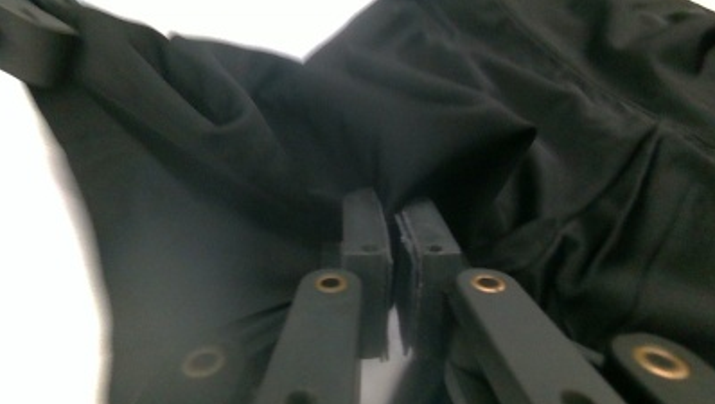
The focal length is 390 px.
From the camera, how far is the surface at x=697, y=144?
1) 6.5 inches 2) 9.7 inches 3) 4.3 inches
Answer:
1
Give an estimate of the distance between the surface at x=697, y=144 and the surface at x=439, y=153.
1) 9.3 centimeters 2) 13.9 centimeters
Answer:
2
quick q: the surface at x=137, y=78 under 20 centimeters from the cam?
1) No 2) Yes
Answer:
2
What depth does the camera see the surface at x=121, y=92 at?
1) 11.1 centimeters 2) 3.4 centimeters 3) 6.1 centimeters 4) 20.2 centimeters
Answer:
1
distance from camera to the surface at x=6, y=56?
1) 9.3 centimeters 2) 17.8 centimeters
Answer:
1
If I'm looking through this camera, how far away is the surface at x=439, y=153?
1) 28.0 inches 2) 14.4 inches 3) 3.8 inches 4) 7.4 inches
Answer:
3
